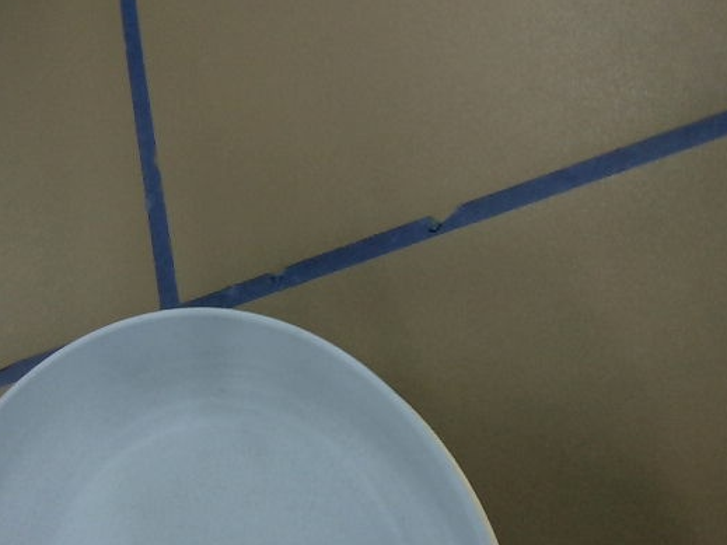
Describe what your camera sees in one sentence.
A pale, round dish sits partly in view on a brown surface marked with lines of blue tape that is torn in places.
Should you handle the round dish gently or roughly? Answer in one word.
Gently
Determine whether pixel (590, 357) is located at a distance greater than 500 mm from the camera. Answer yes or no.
no
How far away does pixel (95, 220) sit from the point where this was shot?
336 mm
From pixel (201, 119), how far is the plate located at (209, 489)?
182 mm
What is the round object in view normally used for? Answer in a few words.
Holding or serving food
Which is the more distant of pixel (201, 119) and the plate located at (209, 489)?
pixel (201, 119)
